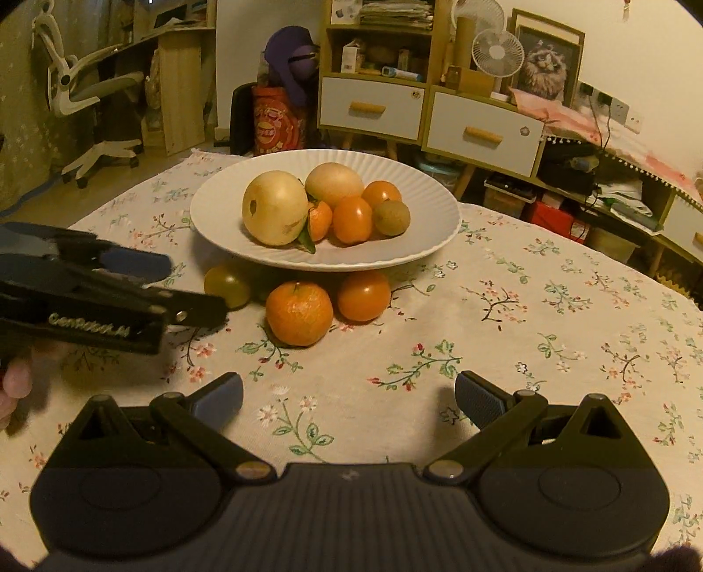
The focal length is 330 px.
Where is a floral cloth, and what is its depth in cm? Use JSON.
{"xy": [513, 302], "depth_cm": 22.2}
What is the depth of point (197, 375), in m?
0.162
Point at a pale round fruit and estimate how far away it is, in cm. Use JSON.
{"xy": [274, 203], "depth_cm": 19.5}
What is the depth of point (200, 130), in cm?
158.2
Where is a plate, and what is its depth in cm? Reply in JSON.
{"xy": [215, 207], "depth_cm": 23.9}
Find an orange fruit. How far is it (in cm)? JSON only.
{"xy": [298, 308], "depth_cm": 17.1}
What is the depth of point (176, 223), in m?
0.272
